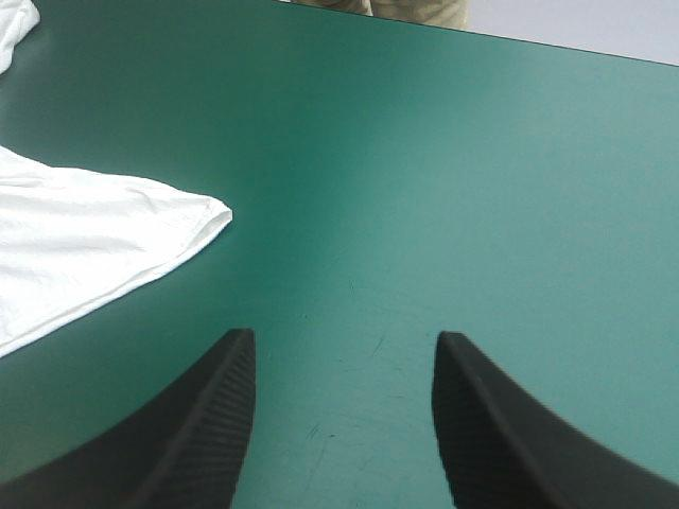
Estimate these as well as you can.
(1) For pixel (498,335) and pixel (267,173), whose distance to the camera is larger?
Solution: Pixel (267,173)
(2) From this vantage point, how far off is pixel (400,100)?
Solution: 56.5 centimetres
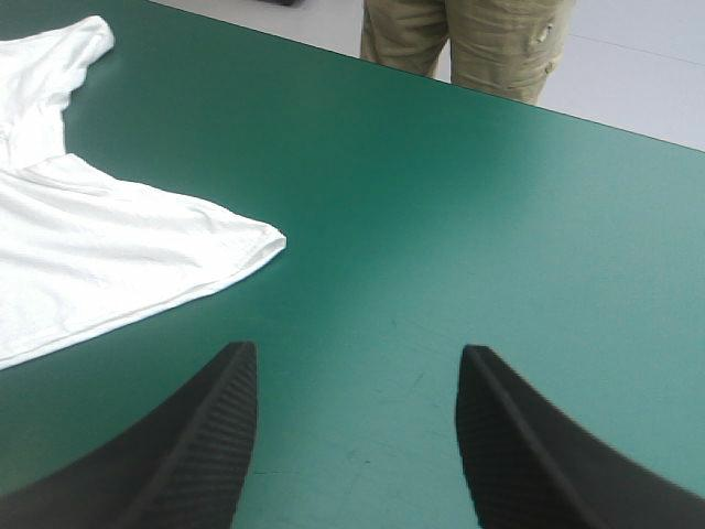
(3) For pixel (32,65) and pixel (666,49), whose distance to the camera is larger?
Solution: Pixel (666,49)
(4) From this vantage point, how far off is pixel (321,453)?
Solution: 41.5 centimetres
